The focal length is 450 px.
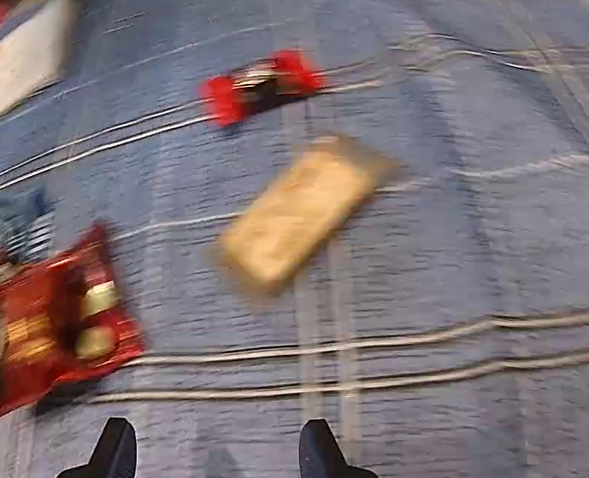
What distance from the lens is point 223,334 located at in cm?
18.0

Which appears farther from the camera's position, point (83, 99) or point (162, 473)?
point (83, 99)

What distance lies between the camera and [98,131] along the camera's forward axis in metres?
0.27

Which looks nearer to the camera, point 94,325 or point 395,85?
point 94,325

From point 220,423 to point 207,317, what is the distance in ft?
0.15

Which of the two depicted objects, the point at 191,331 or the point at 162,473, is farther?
the point at 191,331

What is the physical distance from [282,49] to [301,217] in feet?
0.44

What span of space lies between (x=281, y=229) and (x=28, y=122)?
0.25m

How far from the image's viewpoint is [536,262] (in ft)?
0.54

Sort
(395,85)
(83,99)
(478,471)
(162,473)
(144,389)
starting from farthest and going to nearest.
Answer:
1. (83,99)
2. (395,85)
3. (144,389)
4. (162,473)
5. (478,471)

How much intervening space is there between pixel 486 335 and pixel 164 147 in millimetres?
190

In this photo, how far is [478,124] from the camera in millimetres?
204

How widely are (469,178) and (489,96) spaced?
0.172ft

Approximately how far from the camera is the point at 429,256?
178 mm

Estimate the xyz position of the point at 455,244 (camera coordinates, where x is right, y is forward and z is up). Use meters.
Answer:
(0.066, 0.178, -0.001)

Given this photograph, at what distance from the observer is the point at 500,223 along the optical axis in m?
0.18

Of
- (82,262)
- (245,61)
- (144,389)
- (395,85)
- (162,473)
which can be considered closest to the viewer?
(162,473)

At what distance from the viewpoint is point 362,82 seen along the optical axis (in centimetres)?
23.5

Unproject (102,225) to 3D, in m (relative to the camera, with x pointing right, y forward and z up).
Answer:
(-0.100, 0.224, 0.009)

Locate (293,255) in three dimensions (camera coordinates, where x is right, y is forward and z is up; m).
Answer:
(0.000, 0.181, -0.007)

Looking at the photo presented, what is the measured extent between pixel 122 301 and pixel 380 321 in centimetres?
11.4

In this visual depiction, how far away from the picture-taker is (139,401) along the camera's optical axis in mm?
172

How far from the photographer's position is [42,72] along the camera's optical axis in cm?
32.6
